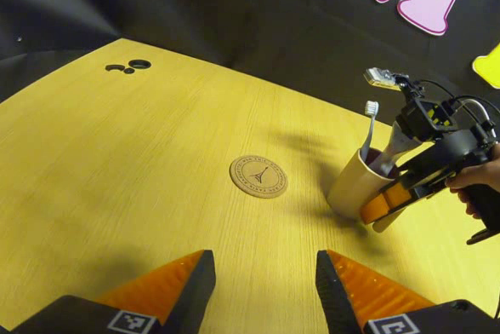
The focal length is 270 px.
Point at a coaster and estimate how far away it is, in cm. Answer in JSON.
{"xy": [258, 176], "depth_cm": 39.8}
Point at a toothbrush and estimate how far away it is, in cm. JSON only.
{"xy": [364, 152], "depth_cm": 37.4}
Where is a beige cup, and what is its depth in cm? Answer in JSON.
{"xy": [357, 185], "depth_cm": 35.1}
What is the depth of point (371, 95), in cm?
68.7
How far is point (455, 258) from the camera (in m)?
0.362
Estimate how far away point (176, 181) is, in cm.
33.5
